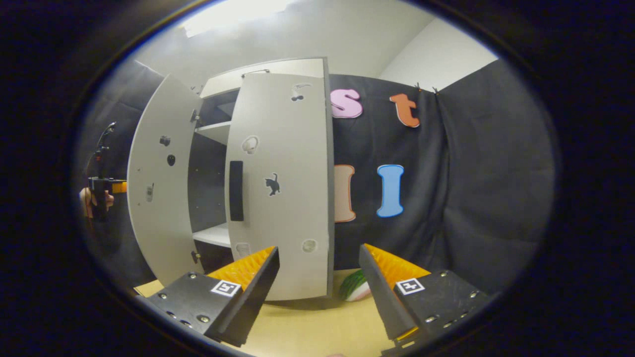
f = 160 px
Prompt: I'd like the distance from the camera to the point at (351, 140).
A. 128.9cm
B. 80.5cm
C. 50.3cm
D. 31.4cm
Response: B

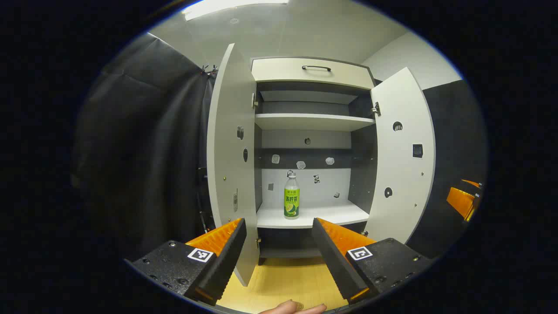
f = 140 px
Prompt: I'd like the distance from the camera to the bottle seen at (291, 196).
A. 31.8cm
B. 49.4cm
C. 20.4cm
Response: B

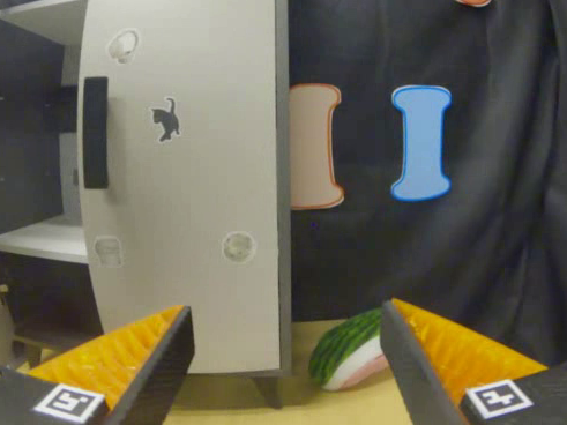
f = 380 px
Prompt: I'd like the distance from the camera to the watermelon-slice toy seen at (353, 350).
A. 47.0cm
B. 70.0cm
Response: B

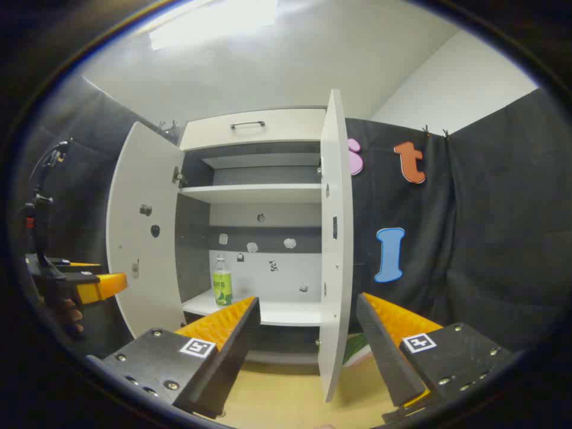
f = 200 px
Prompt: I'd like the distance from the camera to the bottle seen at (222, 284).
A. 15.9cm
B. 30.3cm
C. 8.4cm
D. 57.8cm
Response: D

